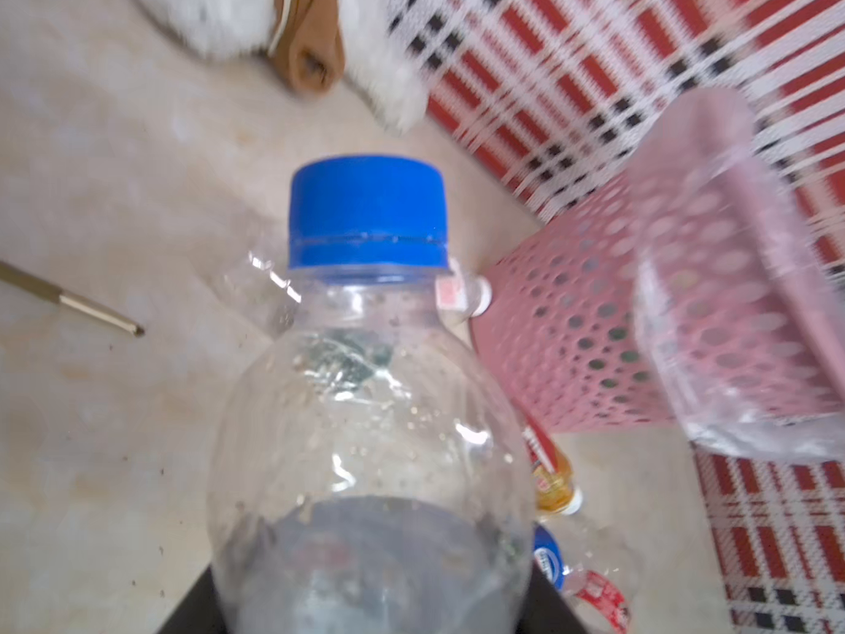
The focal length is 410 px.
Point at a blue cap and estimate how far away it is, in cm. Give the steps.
Location: (365, 203)
Endpoints: (368, 155), (368, 264)
Size in the image = 264 − 155 = 109 px
True size ≈ 1.9 cm
Depth = focal length × true size ÷ size in the image = 410 × 1.9 ÷ 109 = 7.1 cm
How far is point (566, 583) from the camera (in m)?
0.34
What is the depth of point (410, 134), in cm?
51.9
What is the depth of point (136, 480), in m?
0.23
